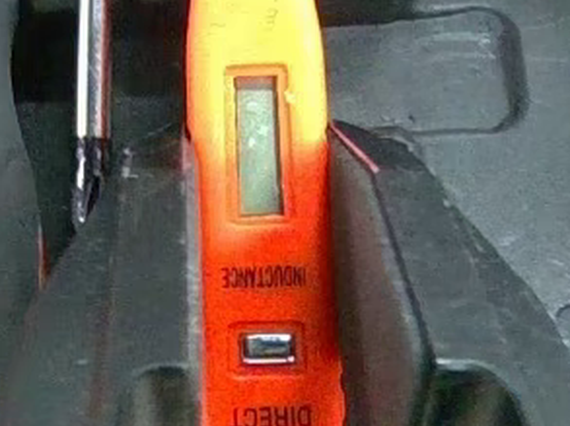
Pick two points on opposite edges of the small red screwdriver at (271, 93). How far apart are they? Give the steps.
True size: about 1.6 cm
Edges: (188, 96), (328, 92)
Apparent size = sqrt((328 - 188)^2 + (96 - 92)^2) = 140 px
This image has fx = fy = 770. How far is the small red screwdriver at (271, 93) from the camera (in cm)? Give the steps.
Depth = focal length * true size / apparent size = 770 * 1.6 / 140 = 8.8 cm
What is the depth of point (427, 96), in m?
0.11
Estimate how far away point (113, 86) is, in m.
0.11
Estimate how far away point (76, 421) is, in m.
0.06
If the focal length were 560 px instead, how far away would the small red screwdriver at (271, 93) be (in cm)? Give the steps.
Depth = focal length * true size / apparent size = 560 * 1.6 / 140 = 6.4 cm
